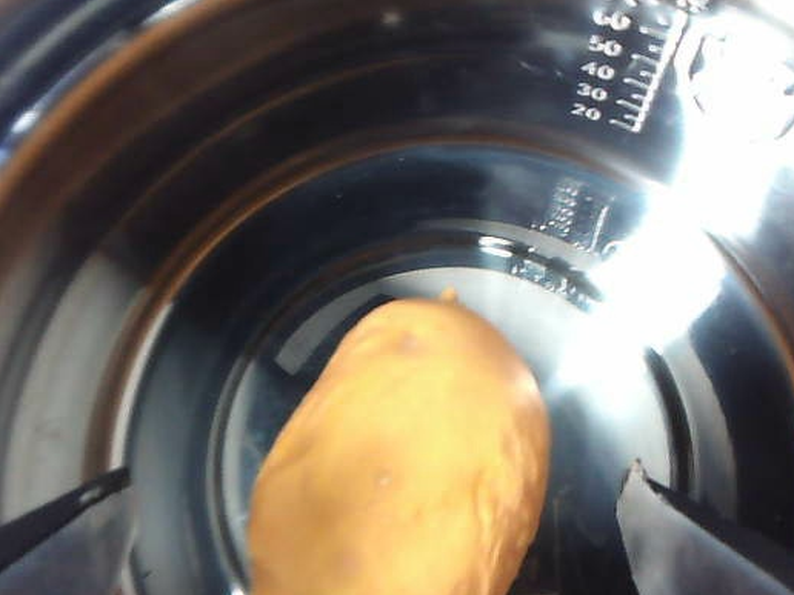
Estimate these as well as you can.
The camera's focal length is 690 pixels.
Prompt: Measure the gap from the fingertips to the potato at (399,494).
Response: roughly 4 millimetres

